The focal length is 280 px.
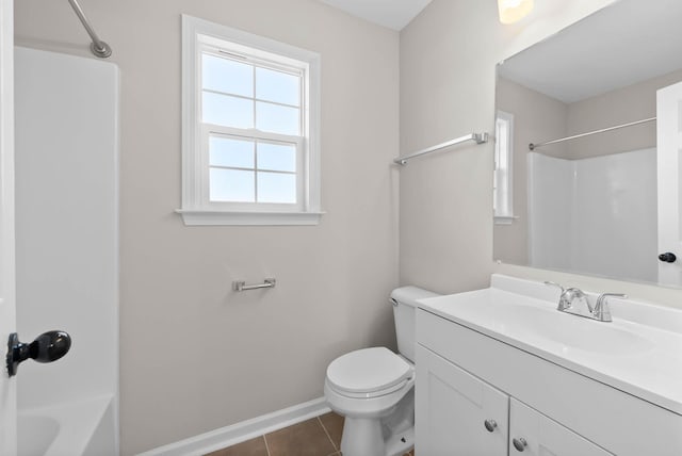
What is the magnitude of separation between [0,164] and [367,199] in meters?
1.53

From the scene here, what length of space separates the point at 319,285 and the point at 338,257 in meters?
0.20

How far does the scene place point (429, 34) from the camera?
163 centimetres

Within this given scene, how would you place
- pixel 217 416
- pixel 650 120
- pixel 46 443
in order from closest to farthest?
pixel 650 120
pixel 46 443
pixel 217 416

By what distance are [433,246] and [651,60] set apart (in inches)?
42.4

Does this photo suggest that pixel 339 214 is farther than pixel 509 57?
Yes

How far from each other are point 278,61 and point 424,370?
171 centimetres

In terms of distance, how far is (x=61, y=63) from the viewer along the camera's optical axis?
1.15 meters

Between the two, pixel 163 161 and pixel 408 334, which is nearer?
pixel 163 161

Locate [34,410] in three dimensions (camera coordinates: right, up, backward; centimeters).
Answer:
(-122, -73, -112)

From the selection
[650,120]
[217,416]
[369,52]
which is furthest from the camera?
[369,52]

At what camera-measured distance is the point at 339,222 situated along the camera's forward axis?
1.71m

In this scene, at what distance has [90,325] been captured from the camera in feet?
3.90

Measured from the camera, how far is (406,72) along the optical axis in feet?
6.00

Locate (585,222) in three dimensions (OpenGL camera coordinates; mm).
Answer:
(901, 22, -1029)

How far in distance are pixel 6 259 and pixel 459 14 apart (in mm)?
1919

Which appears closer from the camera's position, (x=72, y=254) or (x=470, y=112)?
(x=72, y=254)

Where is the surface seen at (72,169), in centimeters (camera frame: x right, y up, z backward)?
(-112, 24, -117)

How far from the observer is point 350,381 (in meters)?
1.27

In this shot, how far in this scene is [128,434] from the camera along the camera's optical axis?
127 cm

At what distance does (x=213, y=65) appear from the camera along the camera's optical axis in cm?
149

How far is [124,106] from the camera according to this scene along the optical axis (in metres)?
1.25

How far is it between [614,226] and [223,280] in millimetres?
1642
